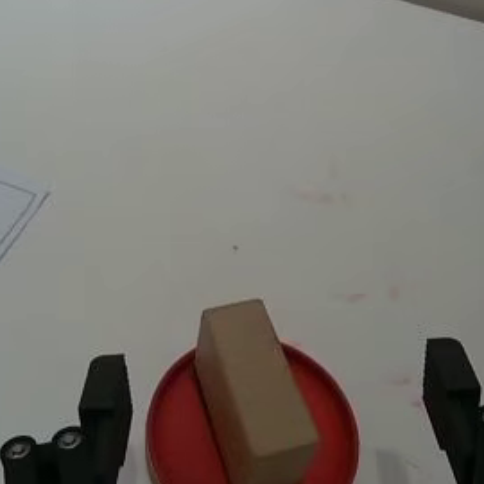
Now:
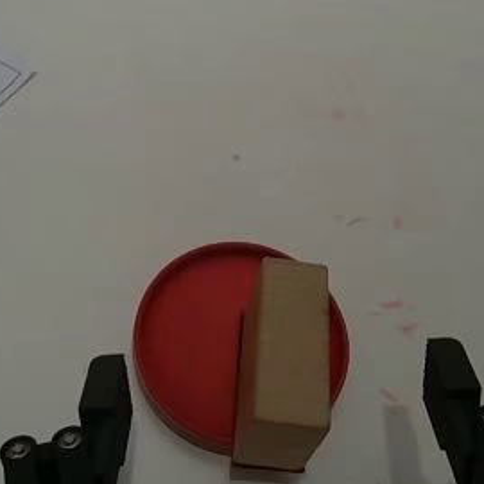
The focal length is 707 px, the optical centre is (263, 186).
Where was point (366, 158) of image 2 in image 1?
[357, 239]
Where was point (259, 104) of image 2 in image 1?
[250, 197]
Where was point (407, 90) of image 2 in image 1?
[386, 172]
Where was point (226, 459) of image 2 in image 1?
out of view
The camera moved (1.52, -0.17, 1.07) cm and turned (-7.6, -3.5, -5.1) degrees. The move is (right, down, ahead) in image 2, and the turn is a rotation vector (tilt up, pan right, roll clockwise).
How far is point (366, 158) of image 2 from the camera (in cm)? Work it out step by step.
Match in image 1: (357, 239)
Lens distortion: small
Corrected for the turn = (357, 239) rotated by (7.6, 3.5, 5.1) degrees = (400, 155)
Disparity in x = 400 − 366 = 34 px
Pixels from centre = 400 − 263 = 137 px
Depth = (focal length × move right − pixels from centre × move ahead) ÷ disparity = (707 × 1.52 − 137 × 1.07) ÷ 34 = (1074.64 − 146.59) ÷ 34 = 928.05 ÷ 34 = 27.3 cm
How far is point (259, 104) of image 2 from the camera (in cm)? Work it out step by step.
Match in image 1: (250, 197)
Lens distortion: small
Corrected for the turn = (250, 197) rotated by (7.6, 3.5, 5.1) degrees = (297, 104)
Disparity in x = 297 − 259 = 38 px
Pixels from centre = 297 − 263 = 34 px
Depth = (focal length × move right − pixels from centre × move ahead) ÷ disparity = (707 × 1.52 − 34 × 1.07) ÷ 38 = (1074.64 − 36.38) ÷ 38 = 1038.26 ÷ 38 = 27.3 cm
